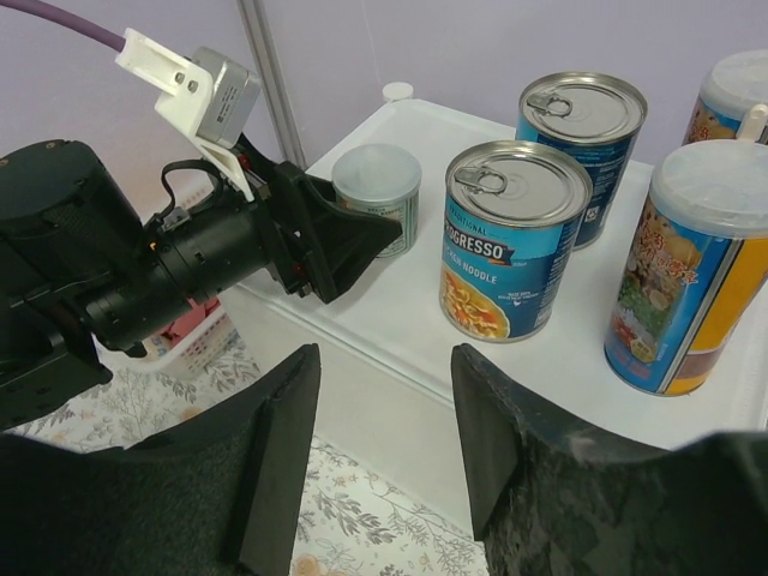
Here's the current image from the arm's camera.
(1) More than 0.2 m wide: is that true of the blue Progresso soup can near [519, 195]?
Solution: no
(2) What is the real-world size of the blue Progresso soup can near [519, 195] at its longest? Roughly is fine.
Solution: 0.13 m
